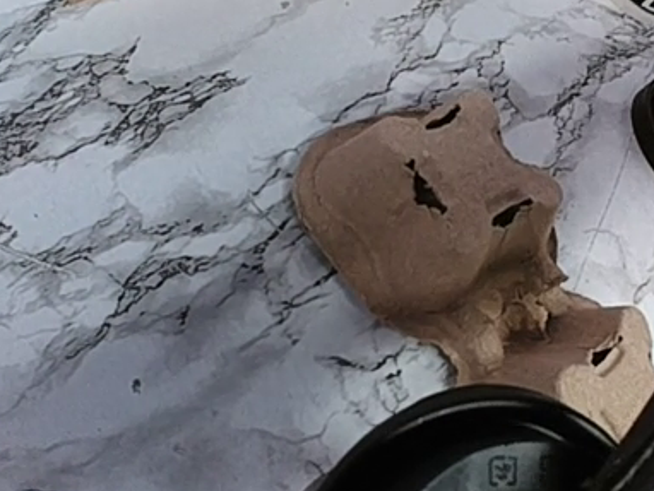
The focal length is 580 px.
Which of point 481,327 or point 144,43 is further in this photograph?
point 144,43

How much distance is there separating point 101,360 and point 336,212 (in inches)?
4.21

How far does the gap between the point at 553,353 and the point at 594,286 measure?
69 mm

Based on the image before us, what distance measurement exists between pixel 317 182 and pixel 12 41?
171mm

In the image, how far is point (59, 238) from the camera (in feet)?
0.714

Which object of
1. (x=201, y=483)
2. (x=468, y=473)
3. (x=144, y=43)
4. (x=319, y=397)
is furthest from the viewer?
(x=144, y=43)

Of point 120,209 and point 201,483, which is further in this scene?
point 120,209

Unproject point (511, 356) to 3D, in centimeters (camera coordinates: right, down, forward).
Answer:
(7.1, 4.3, 21.3)

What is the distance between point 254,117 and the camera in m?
0.255

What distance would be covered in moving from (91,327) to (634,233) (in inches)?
10.36

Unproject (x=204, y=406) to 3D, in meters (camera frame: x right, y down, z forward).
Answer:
(-0.046, 0.059, 0.205)

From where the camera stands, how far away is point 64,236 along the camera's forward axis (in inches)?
8.59

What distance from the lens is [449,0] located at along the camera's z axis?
0.311 meters

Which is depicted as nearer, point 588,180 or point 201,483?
point 201,483

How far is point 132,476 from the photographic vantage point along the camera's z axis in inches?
7.47

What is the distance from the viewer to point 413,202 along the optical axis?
0.681 ft

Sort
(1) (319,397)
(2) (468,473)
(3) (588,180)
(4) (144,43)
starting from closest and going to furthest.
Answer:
(2) (468,473) → (1) (319,397) → (4) (144,43) → (3) (588,180)

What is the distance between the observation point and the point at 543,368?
0.632ft

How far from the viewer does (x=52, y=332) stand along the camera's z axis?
20.4 centimetres

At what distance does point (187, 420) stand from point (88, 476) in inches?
1.71

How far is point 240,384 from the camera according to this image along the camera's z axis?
21.0cm

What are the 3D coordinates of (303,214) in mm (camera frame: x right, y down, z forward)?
(-9, -12, 230)

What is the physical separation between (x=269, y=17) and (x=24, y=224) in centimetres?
15.5
